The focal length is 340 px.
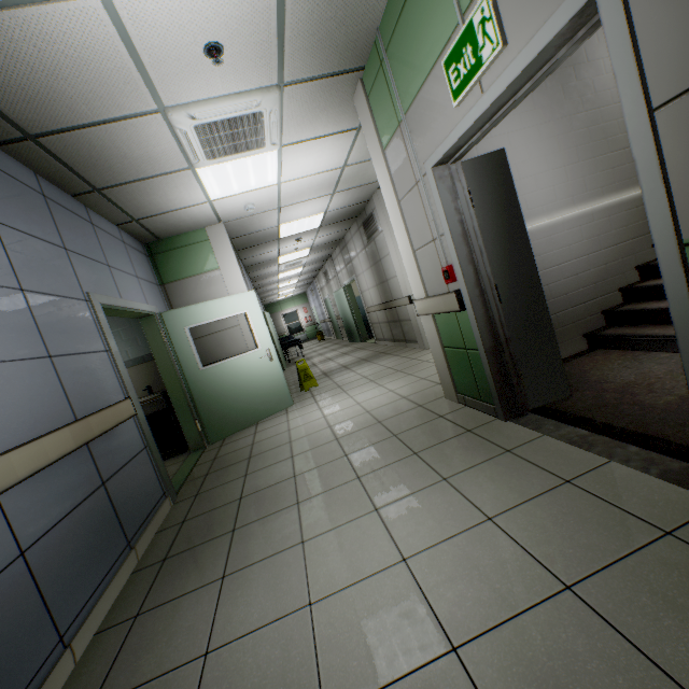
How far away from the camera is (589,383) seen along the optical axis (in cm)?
301

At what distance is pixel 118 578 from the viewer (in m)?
2.29

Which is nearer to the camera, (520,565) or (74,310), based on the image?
(520,565)

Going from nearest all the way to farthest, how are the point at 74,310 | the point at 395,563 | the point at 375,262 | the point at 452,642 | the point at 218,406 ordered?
1. the point at 452,642
2. the point at 395,563
3. the point at 74,310
4. the point at 218,406
5. the point at 375,262

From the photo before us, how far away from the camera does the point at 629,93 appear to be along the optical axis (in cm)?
127

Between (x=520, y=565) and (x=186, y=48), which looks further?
(x=186, y=48)

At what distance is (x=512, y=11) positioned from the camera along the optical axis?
1620 millimetres

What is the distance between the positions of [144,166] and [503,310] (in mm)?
3711

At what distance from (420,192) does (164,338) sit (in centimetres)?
396

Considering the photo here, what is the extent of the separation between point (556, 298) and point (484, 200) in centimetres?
176

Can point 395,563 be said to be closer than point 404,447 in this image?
Yes

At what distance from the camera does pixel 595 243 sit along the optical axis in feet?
12.7

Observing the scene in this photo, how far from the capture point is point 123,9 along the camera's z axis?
1957 millimetres

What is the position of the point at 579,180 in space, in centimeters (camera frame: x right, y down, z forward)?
(261, -182, 382)

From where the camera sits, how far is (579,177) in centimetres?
381

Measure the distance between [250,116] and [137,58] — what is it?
1029mm

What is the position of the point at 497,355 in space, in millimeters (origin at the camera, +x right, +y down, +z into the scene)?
(1242, 92, 2789)

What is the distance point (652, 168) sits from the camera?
4.20ft

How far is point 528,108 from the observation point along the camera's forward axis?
3.67 metres

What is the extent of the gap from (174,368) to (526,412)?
4450mm

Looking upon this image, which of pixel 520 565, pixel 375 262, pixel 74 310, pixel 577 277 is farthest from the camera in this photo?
pixel 375 262

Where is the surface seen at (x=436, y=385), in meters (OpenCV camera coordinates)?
(1.17, 0.53, 4.39)

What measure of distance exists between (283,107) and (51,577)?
3.91m
